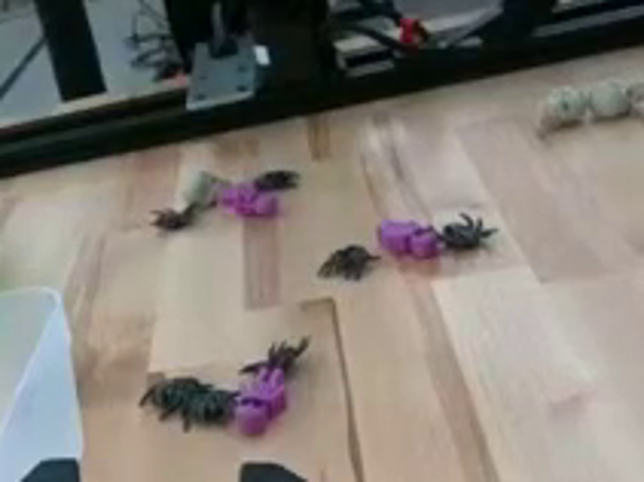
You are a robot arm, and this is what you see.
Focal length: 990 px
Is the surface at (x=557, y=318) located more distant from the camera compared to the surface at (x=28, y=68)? no
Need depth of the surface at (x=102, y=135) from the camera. around 0.730 metres
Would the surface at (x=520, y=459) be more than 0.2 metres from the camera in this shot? yes
